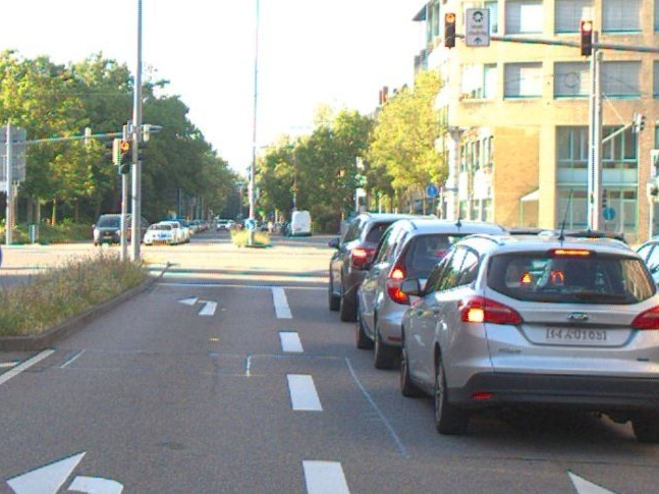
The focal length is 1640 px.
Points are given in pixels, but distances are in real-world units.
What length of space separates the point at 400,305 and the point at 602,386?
5.84 meters

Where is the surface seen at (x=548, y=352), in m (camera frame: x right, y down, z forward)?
(1.55, 0.72, 11.99)

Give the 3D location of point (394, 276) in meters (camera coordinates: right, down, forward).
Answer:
(0.71, 0.31, 18.46)

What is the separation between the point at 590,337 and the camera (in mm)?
12031

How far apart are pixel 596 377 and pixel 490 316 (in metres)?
0.85

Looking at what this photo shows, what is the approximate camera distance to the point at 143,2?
4558 cm

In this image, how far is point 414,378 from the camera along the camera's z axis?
1526 centimetres

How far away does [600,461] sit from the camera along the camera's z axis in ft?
38.2

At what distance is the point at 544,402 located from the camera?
12.0 metres

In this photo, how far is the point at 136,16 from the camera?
4546 cm

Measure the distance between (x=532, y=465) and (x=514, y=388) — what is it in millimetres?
819

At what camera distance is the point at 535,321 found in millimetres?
12113

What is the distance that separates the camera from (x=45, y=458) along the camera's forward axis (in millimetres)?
10615

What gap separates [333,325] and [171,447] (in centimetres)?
1342

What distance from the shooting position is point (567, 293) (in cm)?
1205

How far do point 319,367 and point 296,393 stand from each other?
9.04 ft

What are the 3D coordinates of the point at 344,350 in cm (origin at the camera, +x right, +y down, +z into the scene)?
(18, 121, 2021)
